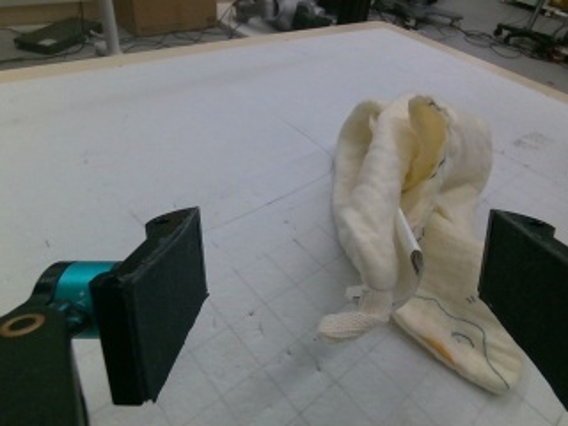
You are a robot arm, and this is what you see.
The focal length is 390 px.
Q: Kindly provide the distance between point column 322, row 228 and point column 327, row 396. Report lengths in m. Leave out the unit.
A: 0.098
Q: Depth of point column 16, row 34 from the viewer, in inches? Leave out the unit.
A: 79.2
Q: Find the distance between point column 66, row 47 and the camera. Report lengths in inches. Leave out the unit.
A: 76.5
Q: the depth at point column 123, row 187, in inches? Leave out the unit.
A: 9.3
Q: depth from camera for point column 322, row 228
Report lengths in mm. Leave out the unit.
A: 227
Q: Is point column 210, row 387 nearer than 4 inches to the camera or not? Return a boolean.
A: false
